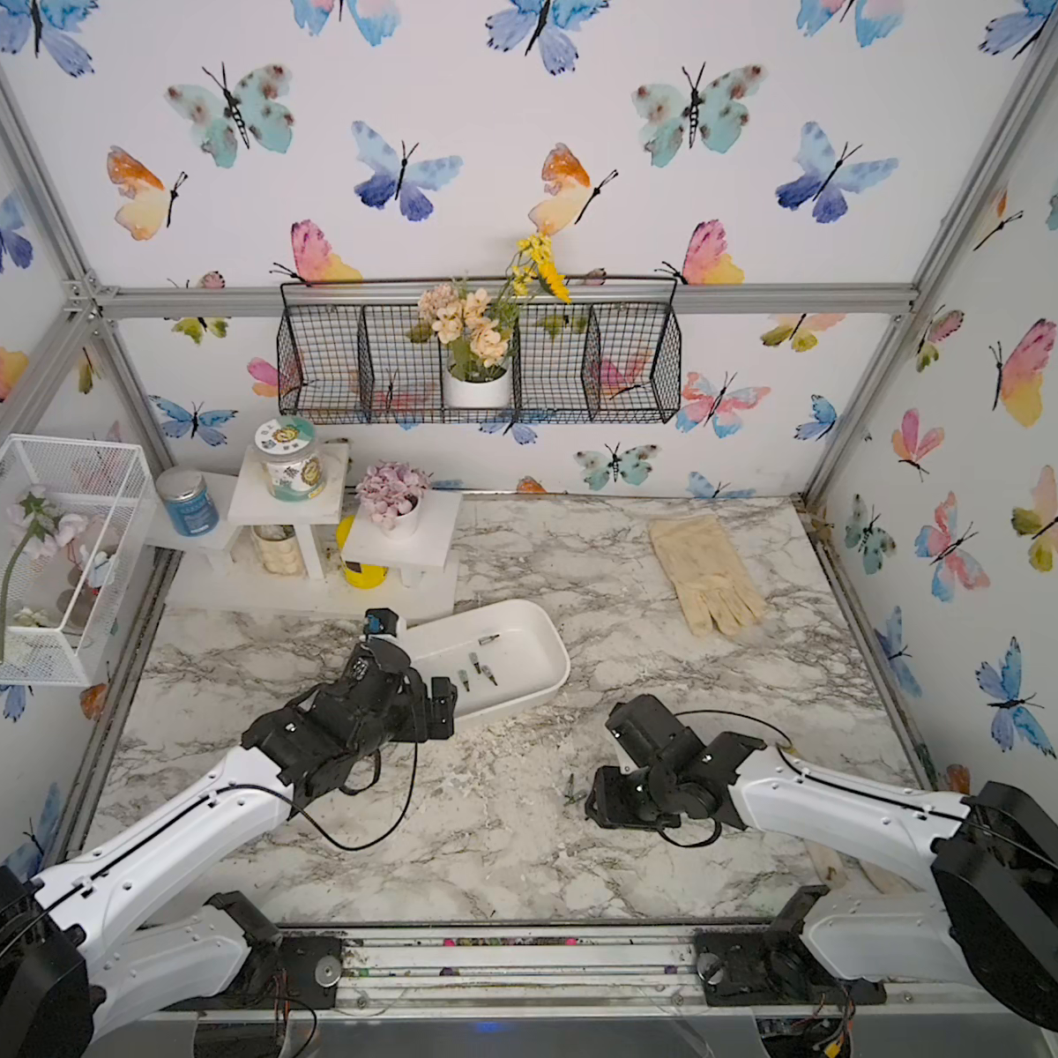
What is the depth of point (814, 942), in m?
0.627
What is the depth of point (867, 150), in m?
0.830
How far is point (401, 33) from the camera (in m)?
0.740
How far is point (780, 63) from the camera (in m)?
0.758
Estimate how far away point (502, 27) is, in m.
0.738
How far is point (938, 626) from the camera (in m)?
1.020
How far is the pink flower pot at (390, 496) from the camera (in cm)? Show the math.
Endpoints: (381, 529), (399, 462)
Actual size ≈ 9.3 cm
Size in the image = sqrt((399 - 381)^2 + (529 - 462)^2) = 69 px
Focal length ≈ 660 px
Depth = focal length * actual size / size in the image = 660 * 9.3 / 69 = 89.0 cm
